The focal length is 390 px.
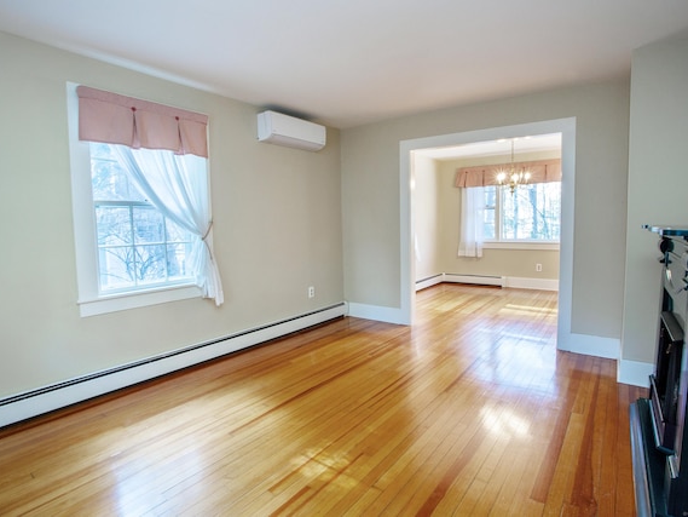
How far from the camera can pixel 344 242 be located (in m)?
5.04

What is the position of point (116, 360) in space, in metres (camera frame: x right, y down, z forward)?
(-1.69, 0.76, 2.84)

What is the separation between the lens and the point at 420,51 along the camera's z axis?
105 inches

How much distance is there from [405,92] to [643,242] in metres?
2.24

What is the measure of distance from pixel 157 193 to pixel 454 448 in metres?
2.75

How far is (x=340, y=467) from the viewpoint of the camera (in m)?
1.94

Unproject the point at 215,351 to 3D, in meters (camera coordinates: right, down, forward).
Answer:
(-1.18, 0.86, 3.53)

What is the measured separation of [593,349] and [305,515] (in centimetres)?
307

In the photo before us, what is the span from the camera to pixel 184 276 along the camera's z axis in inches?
132

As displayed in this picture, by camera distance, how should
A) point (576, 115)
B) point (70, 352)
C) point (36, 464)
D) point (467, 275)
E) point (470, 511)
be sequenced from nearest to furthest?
point (470, 511) < point (36, 464) < point (70, 352) < point (576, 115) < point (467, 275)

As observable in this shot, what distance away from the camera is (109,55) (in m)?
2.63

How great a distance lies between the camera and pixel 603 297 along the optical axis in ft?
11.3

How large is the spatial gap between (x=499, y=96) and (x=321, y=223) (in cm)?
232

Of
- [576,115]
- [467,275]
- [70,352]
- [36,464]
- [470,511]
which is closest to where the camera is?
[470,511]

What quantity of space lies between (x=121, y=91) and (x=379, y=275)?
10.5 ft

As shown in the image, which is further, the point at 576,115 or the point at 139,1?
the point at 576,115

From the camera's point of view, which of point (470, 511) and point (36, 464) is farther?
point (36, 464)

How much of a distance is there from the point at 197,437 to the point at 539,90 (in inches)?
154

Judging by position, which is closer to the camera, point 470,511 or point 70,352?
point 470,511

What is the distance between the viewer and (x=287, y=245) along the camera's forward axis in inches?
167

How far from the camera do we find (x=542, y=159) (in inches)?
254

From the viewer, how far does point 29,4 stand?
78.9 inches

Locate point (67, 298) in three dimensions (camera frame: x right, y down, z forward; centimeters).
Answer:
(-187, 27, 258)
